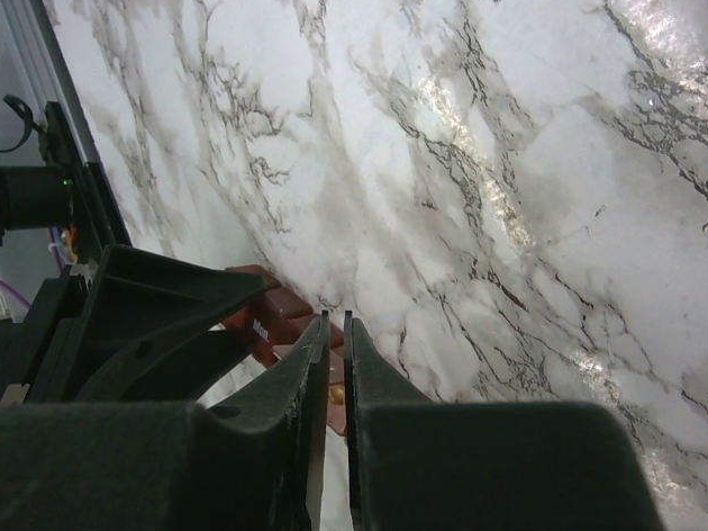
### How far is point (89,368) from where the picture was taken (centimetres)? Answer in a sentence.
From where the picture was taken, point (89,368) is about 17.4 cm away.

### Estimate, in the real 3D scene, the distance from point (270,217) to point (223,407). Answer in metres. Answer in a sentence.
Between point (270,217) and point (223,407), the distance is 0.198 m.

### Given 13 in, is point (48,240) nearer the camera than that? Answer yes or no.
no

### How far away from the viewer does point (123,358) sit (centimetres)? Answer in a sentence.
From the viewpoint of this photo, point (123,358) is 17.4 cm away.

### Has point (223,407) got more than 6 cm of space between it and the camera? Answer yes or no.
yes

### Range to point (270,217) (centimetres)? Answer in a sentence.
Looking through the camera, point (270,217) is about 26.3 cm away.

